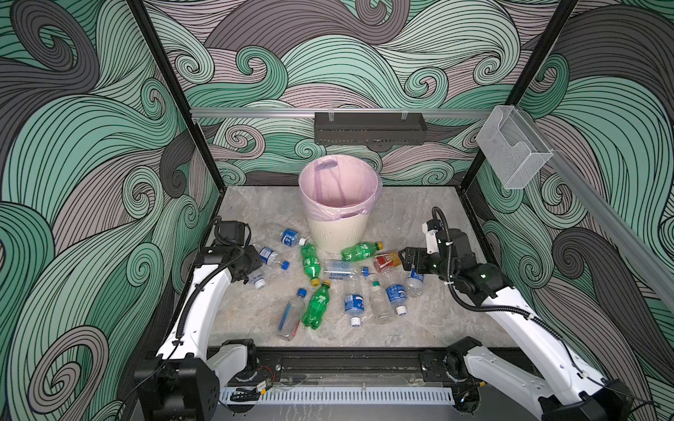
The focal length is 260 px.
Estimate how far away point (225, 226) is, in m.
0.625
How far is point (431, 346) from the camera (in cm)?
79.4
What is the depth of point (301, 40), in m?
0.803
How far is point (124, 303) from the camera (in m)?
0.697
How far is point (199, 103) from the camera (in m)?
0.958
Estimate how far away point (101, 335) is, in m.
0.628
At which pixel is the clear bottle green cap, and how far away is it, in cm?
(381, 308), 86.9 cm
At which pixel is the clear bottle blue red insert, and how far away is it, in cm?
(290, 320), 84.1 cm
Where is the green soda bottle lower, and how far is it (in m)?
(318, 304), 0.812 m
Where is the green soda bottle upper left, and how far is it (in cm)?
(308, 250), 98.3 cm
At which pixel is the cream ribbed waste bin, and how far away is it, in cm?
(331, 236), 90.5 cm
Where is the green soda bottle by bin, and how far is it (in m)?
(362, 250), 0.946 m
